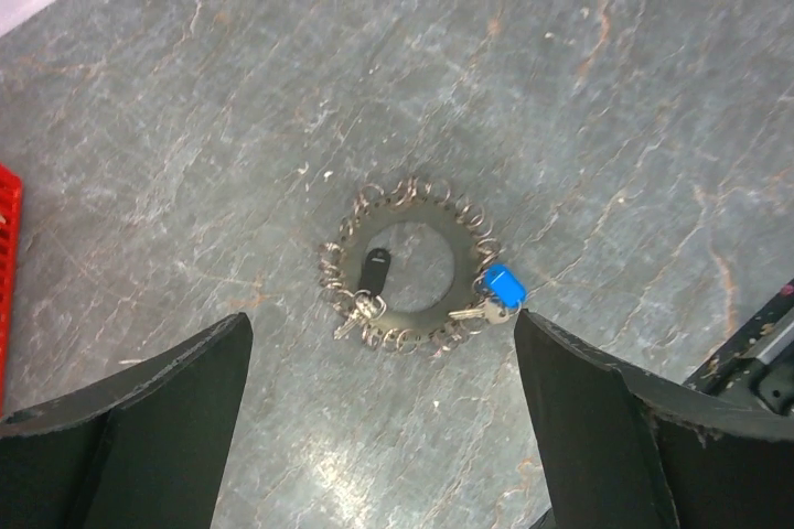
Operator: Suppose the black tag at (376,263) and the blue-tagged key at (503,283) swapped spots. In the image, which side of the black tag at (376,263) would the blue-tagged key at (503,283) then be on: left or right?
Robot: Left.
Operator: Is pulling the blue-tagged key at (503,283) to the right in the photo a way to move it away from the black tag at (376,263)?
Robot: Yes.
